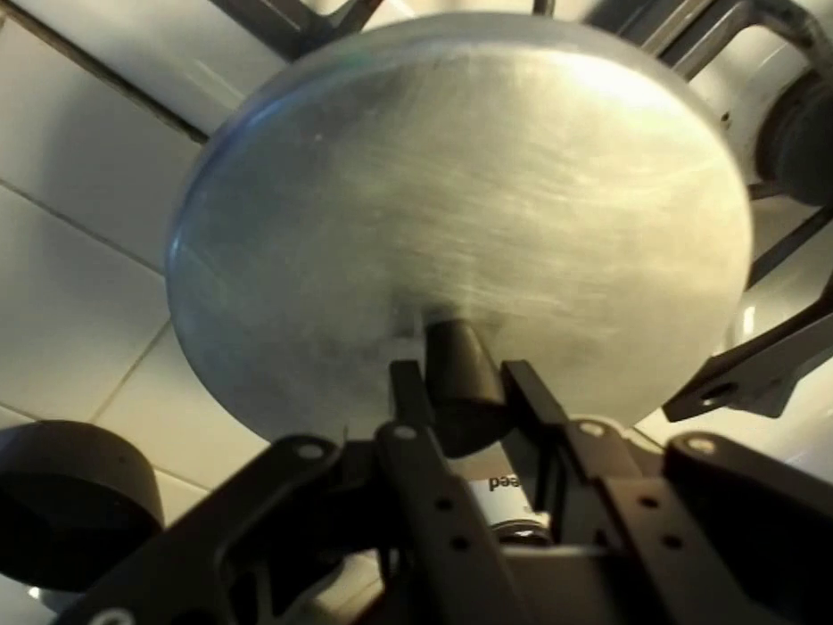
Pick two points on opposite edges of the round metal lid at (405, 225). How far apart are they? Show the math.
Real span ≈ 13.8 cm
Endpoints: (172, 238), (748, 208)
Span in pixels = √((748 - 172)² + (238 - 208)²) = 577 px
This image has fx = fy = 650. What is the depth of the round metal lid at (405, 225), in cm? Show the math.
Depth = focal length · real span / span in pixels = 650 · 13.8 / 577 = 15.5 cm
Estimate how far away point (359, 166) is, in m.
0.15
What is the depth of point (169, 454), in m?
0.36
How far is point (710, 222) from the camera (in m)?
0.15
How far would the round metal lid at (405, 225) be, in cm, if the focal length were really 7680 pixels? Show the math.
Depth = focal length · real span / span in pixels = 7680 · 13.8 / 577 = 183.7 cm
